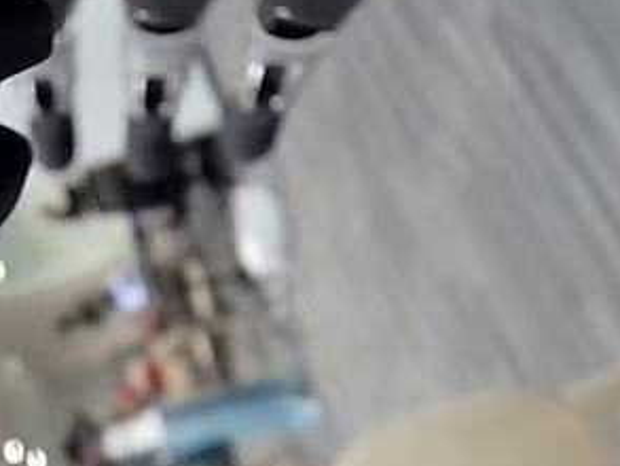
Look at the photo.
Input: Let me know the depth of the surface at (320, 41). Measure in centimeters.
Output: 11 cm.
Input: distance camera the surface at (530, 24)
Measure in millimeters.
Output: 1386 mm.
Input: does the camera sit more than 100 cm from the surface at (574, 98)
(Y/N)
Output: Y.
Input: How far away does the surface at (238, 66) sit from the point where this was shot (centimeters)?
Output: 12 cm.
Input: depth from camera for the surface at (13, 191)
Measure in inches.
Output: 2 in.
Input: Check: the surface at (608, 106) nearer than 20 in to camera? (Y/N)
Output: N.
